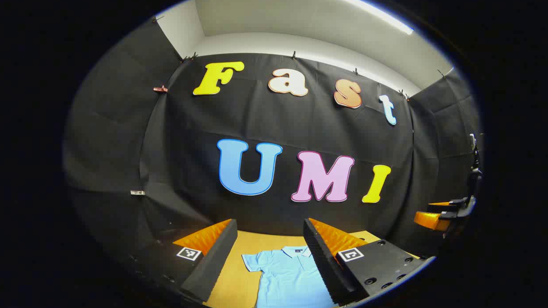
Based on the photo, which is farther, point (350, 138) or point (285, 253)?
point (350, 138)

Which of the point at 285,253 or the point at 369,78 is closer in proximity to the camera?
the point at 285,253

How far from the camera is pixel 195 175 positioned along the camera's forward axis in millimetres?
701

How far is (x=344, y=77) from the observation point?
0.772 m

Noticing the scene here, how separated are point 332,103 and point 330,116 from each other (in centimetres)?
10.8

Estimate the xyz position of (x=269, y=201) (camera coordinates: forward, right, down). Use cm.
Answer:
(72.0, -2.2, 28.8)

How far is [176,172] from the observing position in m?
0.689

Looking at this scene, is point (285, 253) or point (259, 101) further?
point (259, 101)

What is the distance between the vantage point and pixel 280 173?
706mm

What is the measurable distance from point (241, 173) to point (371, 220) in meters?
0.965

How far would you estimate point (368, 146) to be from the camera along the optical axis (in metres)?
0.710

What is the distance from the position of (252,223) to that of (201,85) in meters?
1.033

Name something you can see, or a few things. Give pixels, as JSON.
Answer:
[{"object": "shirt", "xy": [290, 278]}, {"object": "table", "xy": [230, 282]}]

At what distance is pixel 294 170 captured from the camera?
2.319 ft

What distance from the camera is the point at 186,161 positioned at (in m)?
0.694

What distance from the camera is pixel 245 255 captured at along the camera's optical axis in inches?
19.43

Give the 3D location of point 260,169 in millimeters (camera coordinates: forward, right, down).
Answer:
(697, -65, 87)

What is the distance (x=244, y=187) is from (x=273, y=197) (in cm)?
16.6
